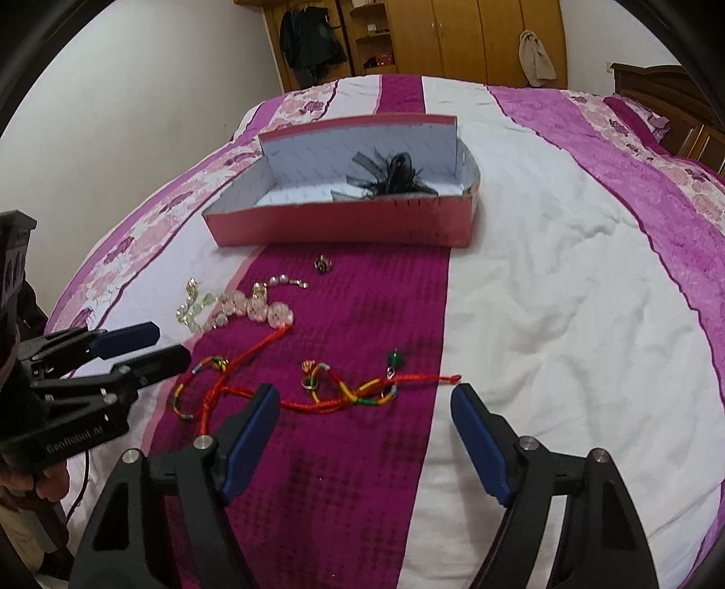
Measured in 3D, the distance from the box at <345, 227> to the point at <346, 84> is 117.2 cm.
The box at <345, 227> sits 22.7 cm from the camera.
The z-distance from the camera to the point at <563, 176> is 28.7 cm.
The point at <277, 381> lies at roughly 15.7 cm from the camera.
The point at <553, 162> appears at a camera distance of 32.5 cm.
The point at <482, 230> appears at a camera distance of 22.5 cm.
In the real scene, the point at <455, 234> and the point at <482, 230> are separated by 3.5 cm, point to point.
